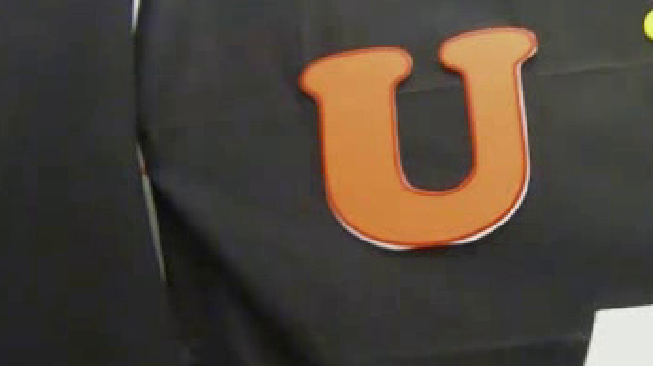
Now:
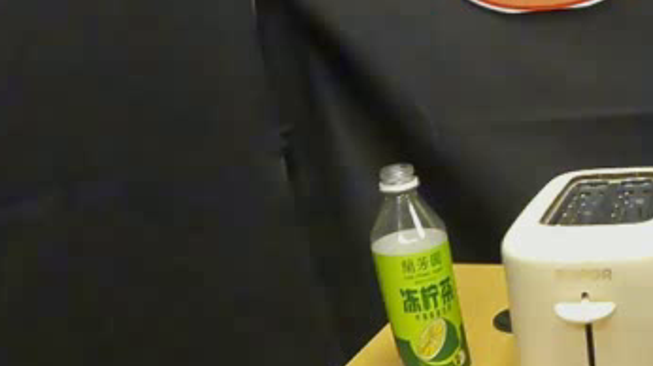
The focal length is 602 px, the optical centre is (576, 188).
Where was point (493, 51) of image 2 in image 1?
[382, 287]
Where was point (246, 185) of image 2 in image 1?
out of view
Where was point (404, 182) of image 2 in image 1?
out of view
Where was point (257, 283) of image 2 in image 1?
out of view
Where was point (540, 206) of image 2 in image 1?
out of view
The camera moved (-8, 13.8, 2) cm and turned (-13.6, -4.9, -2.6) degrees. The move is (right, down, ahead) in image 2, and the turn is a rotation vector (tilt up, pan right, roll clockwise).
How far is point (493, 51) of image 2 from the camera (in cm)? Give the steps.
In image 1: (382, 287)
Lens distortion: too large to triangulate
Depth by eye: about 70.3 cm
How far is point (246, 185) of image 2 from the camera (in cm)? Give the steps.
In image 1: out of view, so can't triangulate
Depth by eye: about 66.8 cm
